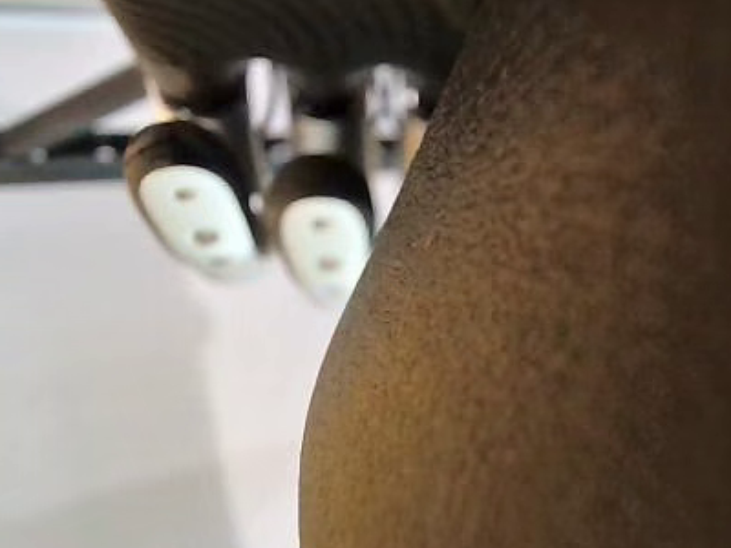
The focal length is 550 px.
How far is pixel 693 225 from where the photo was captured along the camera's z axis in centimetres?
3.6

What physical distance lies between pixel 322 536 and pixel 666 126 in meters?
0.053

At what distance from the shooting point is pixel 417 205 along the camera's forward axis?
6.6 cm

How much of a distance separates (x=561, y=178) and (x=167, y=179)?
68 mm

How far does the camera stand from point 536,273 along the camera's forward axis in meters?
0.046

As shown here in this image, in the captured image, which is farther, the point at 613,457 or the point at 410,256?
the point at 410,256

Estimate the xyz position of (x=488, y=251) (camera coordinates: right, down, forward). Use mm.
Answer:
(11, -2, 51)

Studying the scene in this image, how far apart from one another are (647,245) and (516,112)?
0.021 m

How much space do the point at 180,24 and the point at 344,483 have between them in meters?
0.064

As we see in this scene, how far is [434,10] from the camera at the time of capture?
0.248ft

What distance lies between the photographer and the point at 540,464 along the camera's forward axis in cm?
3.9

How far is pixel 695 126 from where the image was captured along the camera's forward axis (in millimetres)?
38

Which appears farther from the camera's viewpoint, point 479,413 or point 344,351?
point 344,351

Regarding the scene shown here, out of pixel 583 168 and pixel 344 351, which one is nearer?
pixel 583 168

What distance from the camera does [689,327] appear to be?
3.4 centimetres

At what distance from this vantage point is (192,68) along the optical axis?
0.086 metres

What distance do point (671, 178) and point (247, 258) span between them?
87 millimetres

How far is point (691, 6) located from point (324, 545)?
6.0 cm

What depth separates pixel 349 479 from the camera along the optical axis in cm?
6.0

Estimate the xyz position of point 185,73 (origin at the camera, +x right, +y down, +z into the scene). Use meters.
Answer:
(-0.026, -0.029, 0.087)

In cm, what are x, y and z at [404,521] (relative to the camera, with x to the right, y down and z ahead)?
(0.4, 2.4, 5.0)
